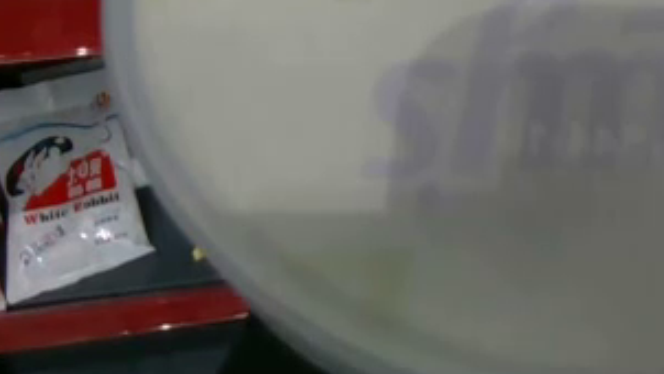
How much distance separates the camera from pixel (146,315)? [mm]
roughly 767 mm
closest to cam between pixel (23,40) and pixel (9,203)?
pixel (23,40)
Need depth of pixel (133,269) from the camera. [mm]
roughly 766 mm
Tell me the distance from the viewpoint to pixel (31,128). [mm]
roughly 800 mm
I need to know if pixel (51,361) is closer than 3000 mm to the camera. (Y/N)
Y
what depth is pixel (122,163) at
[mm]
roughly 772 mm
